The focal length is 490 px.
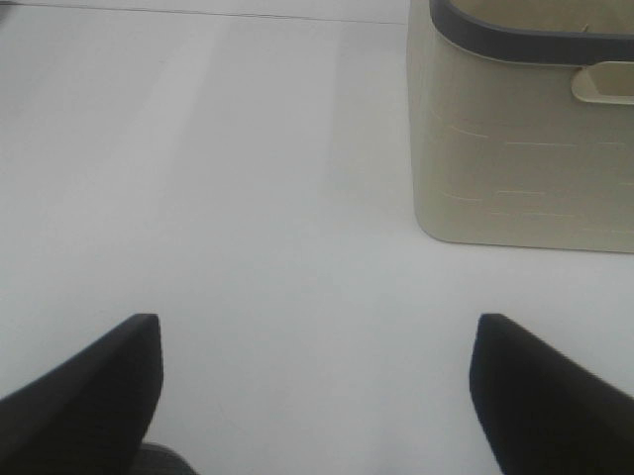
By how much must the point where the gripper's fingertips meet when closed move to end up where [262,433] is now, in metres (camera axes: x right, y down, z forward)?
(-0.037, 0.112, 0.214)

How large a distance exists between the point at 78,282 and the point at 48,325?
0.040 metres

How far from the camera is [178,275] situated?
416mm

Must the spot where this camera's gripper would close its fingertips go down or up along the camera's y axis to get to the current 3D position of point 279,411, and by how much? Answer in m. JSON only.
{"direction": "down", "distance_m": 0.101}

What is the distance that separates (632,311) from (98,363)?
1.360 feet

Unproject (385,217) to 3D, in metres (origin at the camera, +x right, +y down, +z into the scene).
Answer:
(0.063, -0.003, 0.454)

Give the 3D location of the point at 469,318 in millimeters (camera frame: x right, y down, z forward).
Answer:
(118, 76, 387)

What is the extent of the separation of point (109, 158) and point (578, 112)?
0.421 meters

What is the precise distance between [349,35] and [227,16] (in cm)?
17.4

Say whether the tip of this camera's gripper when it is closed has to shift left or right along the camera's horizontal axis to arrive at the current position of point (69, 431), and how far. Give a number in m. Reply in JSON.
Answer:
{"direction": "left", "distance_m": 0.039}

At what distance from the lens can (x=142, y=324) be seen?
108 millimetres

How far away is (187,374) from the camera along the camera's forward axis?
36.2cm

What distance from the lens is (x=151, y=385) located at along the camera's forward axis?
0.112m

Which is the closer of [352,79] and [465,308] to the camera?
[465,308]

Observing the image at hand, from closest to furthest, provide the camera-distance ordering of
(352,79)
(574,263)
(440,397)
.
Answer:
(440,397) < (574,263) < (352,79)

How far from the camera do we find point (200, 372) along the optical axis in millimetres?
363

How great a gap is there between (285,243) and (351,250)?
0.189 ft

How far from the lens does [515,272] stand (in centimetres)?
41.4

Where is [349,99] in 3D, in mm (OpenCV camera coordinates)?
(37, -138, 566)

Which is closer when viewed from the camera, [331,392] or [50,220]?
[331,392]

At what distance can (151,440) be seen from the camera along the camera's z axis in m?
0.333

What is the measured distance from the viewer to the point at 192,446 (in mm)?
331

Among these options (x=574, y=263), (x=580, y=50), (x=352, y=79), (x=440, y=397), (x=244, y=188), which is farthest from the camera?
(x=352, y=79)

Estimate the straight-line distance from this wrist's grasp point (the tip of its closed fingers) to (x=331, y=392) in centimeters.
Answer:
24.8

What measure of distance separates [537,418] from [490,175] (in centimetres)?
29.1

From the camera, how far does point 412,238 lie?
0.438 m
